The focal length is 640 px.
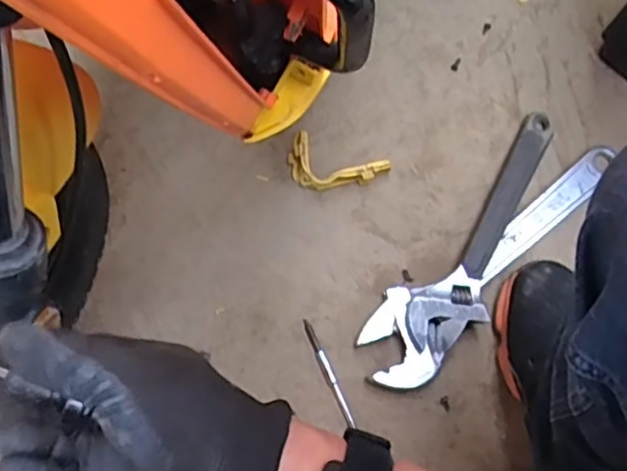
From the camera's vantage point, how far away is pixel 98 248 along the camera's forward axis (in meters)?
0.578

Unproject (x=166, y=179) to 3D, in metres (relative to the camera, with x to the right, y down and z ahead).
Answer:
(-0.156, -0.059, 0.682)

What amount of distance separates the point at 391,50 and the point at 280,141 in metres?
0.170

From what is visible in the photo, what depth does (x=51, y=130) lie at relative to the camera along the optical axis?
1.193 feet

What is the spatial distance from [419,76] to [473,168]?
0.125 metres

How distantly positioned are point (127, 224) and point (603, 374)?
20.34 inches

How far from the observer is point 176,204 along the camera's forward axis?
67.8cm

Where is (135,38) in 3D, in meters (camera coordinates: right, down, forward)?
(-0.055, -0.061, 0.199)

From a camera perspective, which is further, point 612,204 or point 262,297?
point 262,297

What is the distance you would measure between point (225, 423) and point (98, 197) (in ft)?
1.099

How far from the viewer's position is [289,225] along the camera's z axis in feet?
2.219

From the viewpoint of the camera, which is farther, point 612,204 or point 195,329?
point 195,329

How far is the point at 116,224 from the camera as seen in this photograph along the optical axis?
673 mm

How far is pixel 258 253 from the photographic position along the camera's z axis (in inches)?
26.27

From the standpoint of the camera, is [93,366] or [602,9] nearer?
[93,366]

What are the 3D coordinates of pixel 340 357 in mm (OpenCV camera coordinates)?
(27, 122, 643)

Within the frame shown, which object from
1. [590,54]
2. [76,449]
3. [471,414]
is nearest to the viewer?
[76,449]

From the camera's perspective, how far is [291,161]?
0.682m

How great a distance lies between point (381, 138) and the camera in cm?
70.9

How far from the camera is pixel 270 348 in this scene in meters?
0.645

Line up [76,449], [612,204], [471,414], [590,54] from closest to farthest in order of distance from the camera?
[612,204] → [76,449] → [471,414] → [590,54]

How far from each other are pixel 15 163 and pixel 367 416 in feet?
1.490

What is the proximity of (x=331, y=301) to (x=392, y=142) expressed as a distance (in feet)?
0.624
